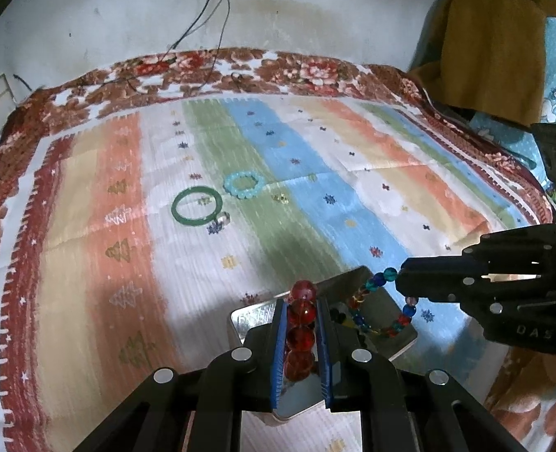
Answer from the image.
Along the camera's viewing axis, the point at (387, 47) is 108.0 centimeters out.
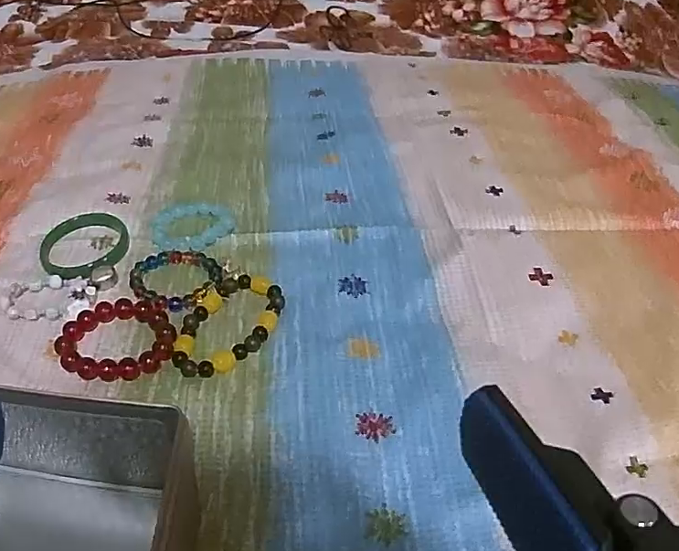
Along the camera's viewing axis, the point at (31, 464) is 24.6 centimeters out.
